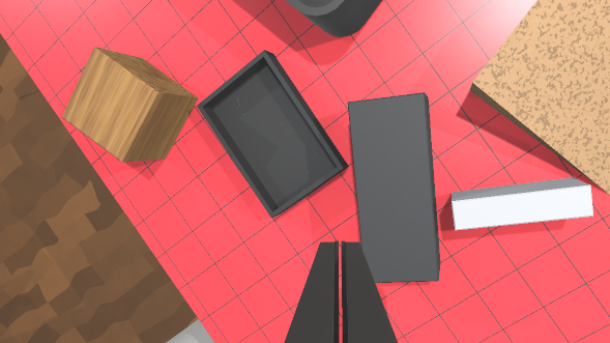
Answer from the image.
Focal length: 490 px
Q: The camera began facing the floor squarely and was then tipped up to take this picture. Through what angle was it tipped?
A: ~17°.
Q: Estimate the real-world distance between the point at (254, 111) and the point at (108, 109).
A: ~10cm.
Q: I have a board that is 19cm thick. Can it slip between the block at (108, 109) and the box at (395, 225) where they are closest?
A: Nope.
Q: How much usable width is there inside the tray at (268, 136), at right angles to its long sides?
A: ~6cm.
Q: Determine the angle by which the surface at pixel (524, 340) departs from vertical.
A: ~90°.
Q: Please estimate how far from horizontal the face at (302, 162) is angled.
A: ~0°.
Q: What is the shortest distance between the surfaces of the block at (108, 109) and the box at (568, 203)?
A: ~21cm.
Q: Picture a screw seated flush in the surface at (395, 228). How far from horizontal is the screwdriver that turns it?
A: ~90°.
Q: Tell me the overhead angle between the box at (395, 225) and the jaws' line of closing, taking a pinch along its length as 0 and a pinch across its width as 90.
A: ~85°.
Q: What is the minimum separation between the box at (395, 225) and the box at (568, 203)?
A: ~1cm.
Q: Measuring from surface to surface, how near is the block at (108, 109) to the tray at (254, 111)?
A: ~1cm.
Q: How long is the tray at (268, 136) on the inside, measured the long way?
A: ~10cm.
